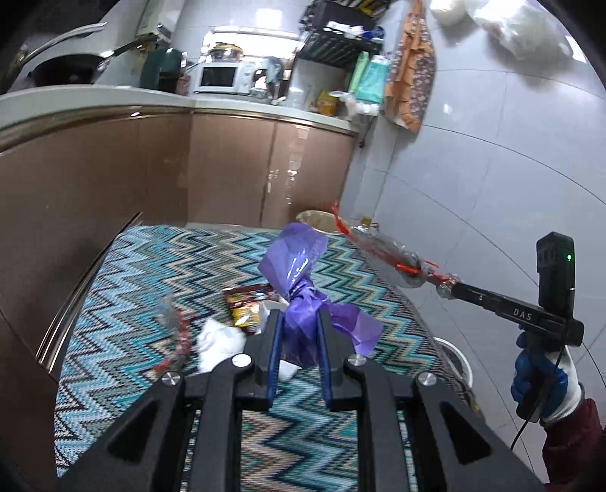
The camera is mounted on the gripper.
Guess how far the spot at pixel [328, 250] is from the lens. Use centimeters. 53.7 cm.
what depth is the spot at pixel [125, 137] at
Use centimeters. Roughly 42.2 cm from the viewpoint.
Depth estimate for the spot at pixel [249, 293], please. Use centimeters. Close to 34.2 cm.
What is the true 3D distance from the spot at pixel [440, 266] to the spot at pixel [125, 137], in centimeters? I'd say 109.8 cm.
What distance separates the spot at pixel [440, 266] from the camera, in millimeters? I'd say 759 mm.
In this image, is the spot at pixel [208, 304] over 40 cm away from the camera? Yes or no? No
